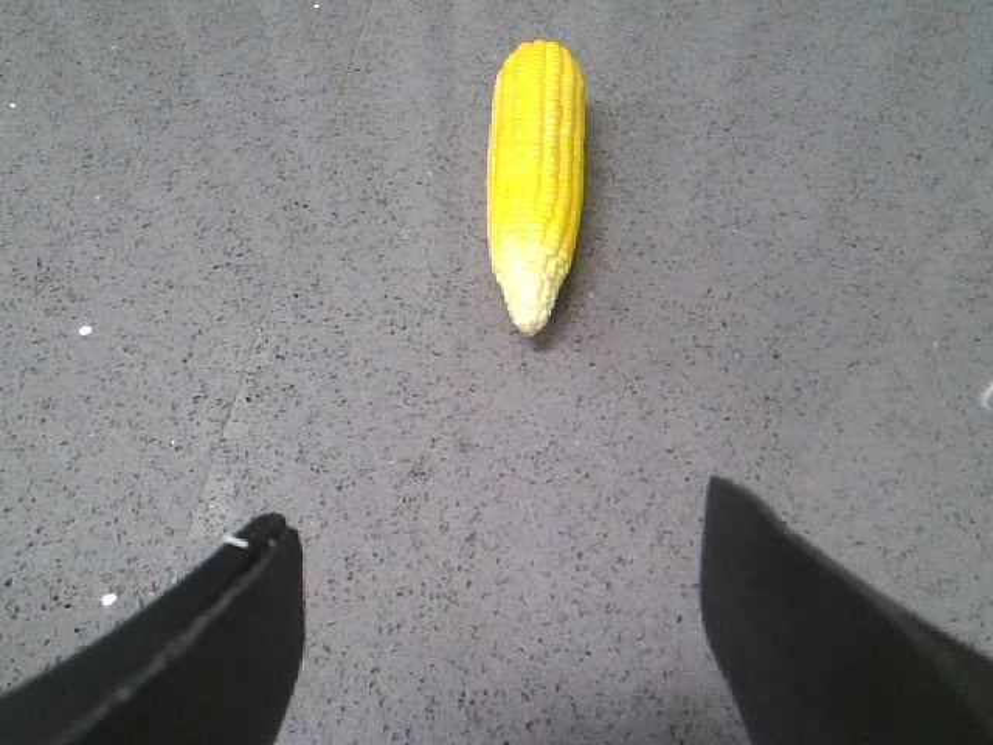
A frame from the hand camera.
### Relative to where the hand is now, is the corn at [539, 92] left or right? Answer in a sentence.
With respect to the fingers, the corn at [539, 92] is located on the right.

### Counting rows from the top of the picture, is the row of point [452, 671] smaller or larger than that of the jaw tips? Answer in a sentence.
The row number is larger for point [452, 671].

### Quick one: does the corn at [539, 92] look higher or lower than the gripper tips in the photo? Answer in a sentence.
The corn at [539, 92] is higher in the photo.

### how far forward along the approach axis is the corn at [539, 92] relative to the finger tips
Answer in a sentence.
Moving straight along its axis, the tool tip reaches the level of the corn at [539, 92] after 30.8 centimetres.

